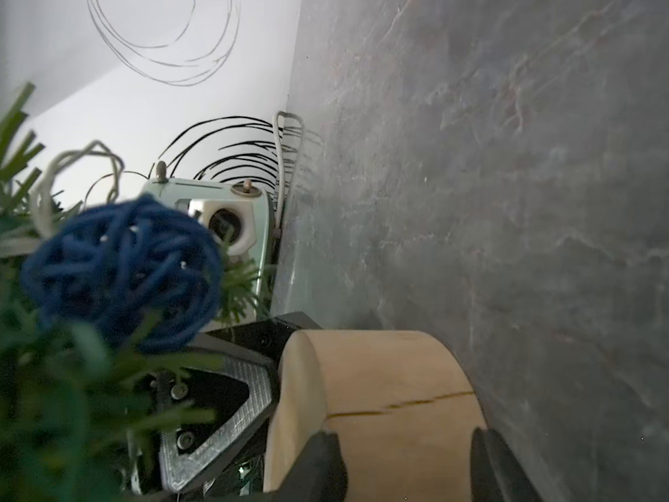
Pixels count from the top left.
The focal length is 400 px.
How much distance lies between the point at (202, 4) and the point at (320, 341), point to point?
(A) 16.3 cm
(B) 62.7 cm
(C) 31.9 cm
B
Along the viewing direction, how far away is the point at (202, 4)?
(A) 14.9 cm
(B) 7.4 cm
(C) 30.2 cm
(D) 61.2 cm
D
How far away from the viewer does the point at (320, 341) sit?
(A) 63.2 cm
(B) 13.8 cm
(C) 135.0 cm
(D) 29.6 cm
B
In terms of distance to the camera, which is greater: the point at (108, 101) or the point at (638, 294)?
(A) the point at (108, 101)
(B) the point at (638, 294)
A
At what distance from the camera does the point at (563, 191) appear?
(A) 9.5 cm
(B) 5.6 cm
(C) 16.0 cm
A
